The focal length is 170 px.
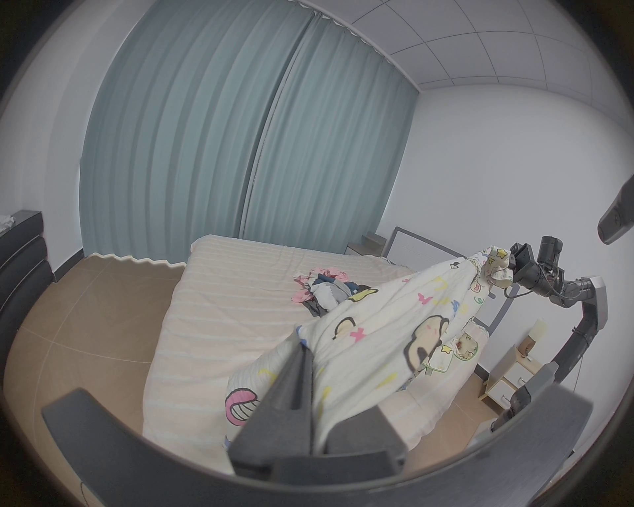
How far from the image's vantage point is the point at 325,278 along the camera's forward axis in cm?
88.5

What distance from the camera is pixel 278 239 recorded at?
1709mm

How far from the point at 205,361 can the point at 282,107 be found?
1.744 m

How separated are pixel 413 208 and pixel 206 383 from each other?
7.341 ft

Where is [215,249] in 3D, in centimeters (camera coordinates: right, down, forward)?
(-65.2, -2.3, 100.8)

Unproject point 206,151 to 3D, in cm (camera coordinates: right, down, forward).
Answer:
(-87.5, -81.1, 109.7)

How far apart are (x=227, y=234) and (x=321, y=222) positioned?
96.9 centimetres

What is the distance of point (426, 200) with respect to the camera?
1.673m

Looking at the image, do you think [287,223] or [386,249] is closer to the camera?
[287,223]

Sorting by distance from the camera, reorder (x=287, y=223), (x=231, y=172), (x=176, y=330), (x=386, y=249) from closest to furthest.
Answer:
(x=176, y=330) < (x=231, y=172) < (x=287, y=223) < (x=386, y=249)

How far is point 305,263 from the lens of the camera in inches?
48.91

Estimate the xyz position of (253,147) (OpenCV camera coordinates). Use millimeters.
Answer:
(-519, -884, 1237)

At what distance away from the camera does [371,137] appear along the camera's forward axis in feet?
5.469

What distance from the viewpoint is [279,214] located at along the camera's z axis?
1.607 metres

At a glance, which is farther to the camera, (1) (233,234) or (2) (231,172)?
(1) (233,234)

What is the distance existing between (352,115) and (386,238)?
59.72 inches

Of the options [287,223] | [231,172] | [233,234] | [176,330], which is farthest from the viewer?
[287,223]

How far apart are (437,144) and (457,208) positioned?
0.834 metres

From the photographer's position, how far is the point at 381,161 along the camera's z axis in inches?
73.35

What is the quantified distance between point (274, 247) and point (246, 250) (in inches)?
10.44

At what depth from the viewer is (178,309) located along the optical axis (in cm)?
50.2

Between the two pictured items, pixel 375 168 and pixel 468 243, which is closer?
pixel 468 243

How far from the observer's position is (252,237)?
1.573 meters
